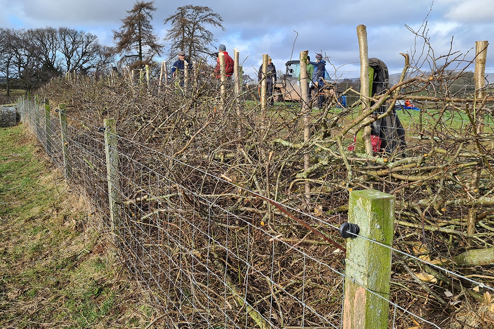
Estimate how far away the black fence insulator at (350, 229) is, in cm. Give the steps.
Edge pixels: (339, 230), (359, 230)
True span ≈ 6.9 cm
Span in pixels = 359 − 339 = 20 px
Focal length ≈ 330 px
Depth = focal length × true span ÷ span in pixels = 330 × 6.9 ÷ 20 = 113.8 cm
